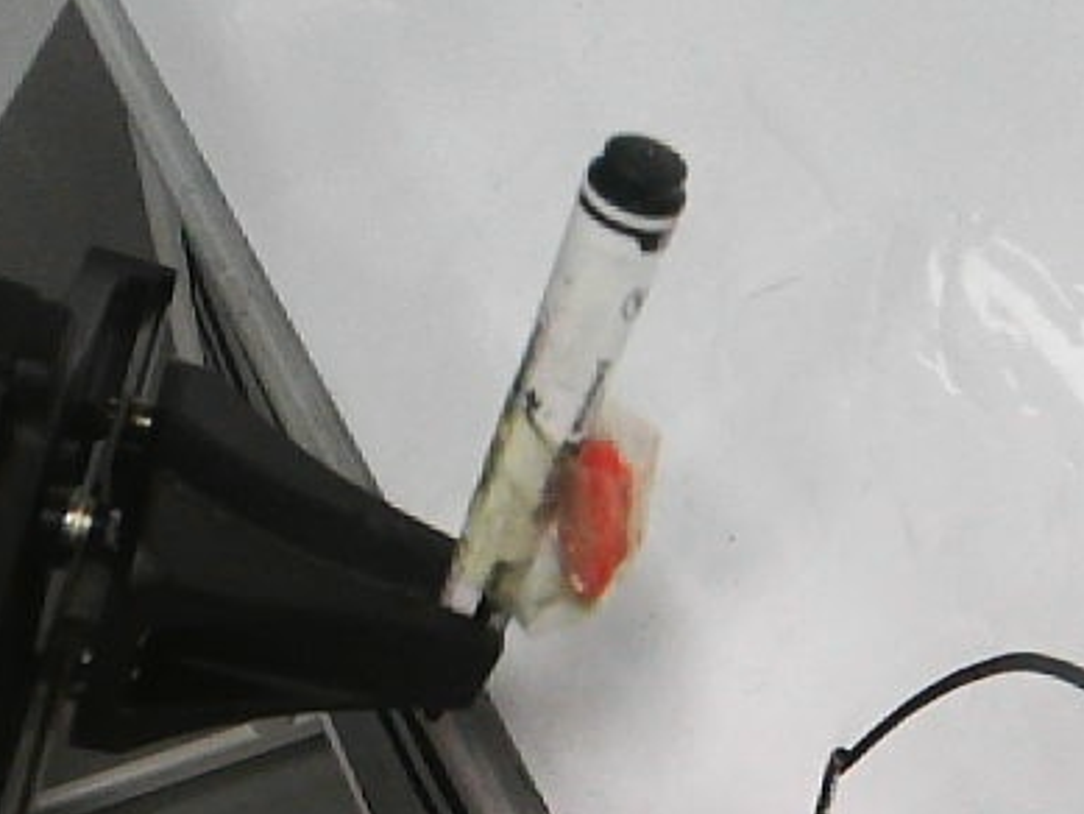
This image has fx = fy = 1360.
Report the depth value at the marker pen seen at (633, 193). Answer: 18.9 cm
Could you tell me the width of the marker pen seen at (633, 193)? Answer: 1.3 cm
